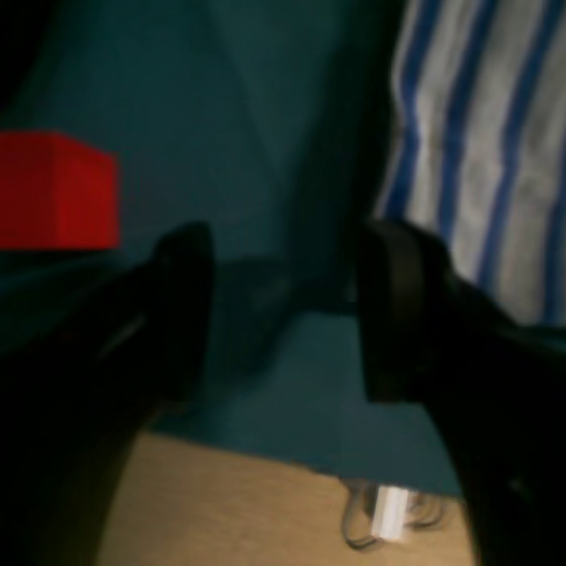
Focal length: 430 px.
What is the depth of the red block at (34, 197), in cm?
11.3
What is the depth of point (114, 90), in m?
0.139
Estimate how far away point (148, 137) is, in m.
0.139
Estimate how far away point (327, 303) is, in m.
0.137
